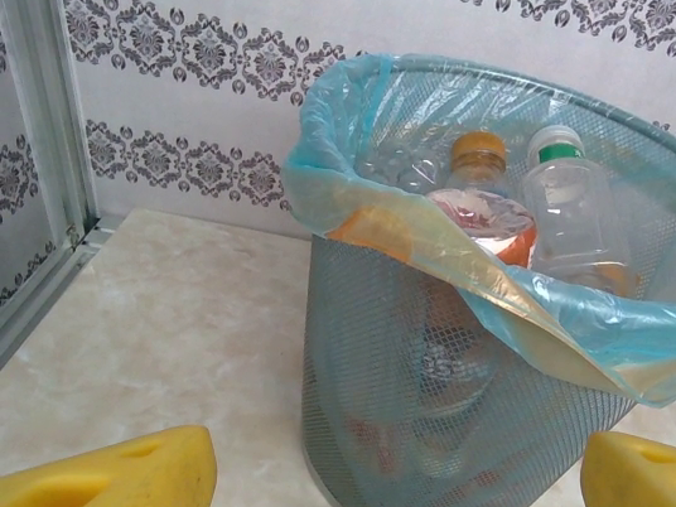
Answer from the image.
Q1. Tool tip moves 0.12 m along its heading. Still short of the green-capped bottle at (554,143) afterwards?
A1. Yes.

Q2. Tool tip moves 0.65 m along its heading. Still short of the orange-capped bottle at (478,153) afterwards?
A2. No.

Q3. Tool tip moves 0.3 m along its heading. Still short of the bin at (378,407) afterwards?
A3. No.

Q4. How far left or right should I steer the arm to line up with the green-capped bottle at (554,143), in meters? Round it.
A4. 0.11 right

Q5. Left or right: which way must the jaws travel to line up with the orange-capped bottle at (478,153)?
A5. right

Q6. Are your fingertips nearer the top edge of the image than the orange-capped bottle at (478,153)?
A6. No.

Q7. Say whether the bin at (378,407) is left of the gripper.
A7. Yes.

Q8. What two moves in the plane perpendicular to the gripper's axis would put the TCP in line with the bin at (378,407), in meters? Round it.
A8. 0.01 left, then 0.11 down

